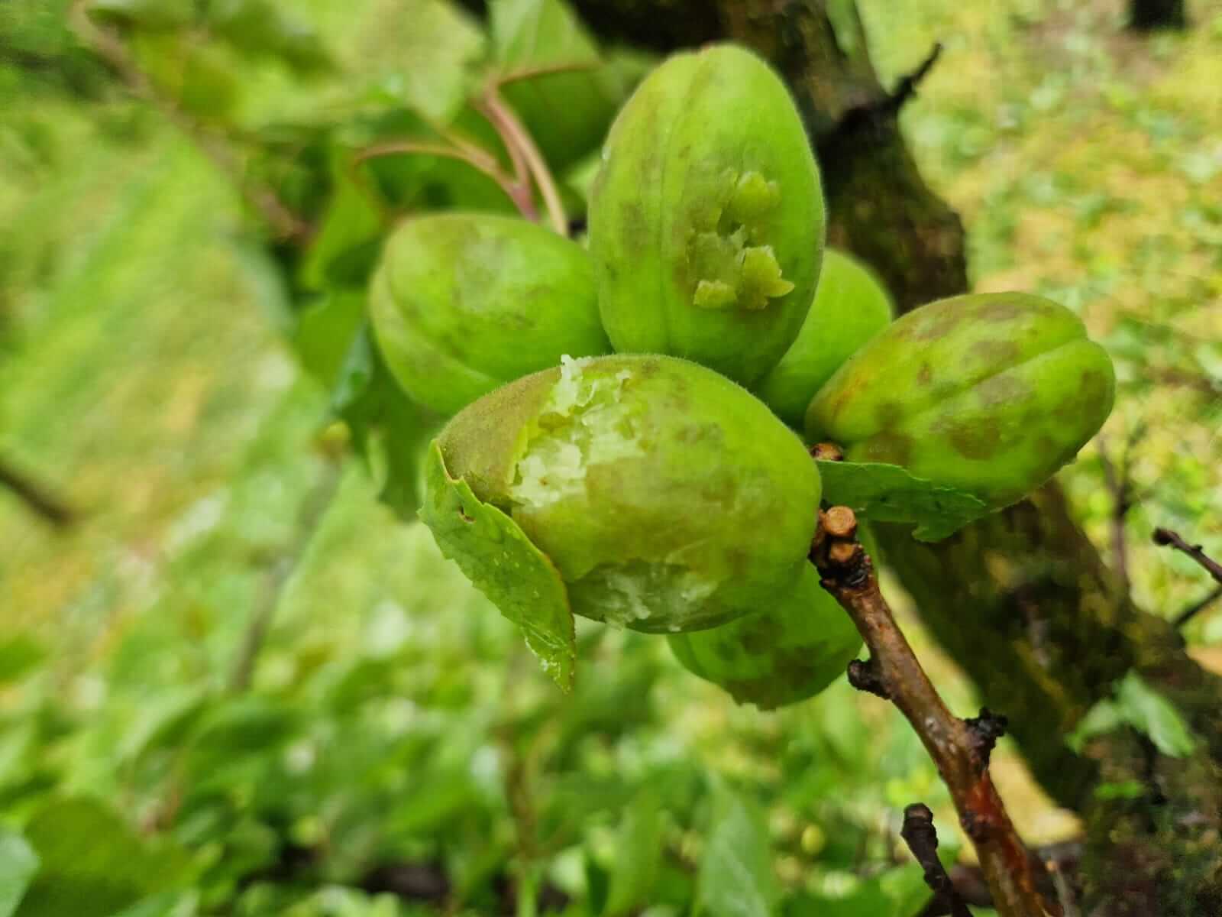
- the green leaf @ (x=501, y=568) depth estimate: 14 centimeters
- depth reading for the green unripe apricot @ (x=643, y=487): 13 centimeters
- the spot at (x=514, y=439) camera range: 13 centimeters
